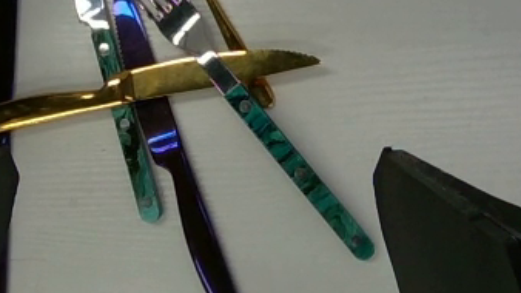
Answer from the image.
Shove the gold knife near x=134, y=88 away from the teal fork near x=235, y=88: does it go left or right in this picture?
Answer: Left.
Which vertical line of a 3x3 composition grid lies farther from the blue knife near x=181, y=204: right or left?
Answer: Right.
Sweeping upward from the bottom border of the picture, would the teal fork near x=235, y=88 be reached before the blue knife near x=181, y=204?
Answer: No.
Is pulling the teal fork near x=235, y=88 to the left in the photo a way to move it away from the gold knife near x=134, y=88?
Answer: No.
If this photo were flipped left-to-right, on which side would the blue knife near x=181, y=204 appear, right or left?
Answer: Right.
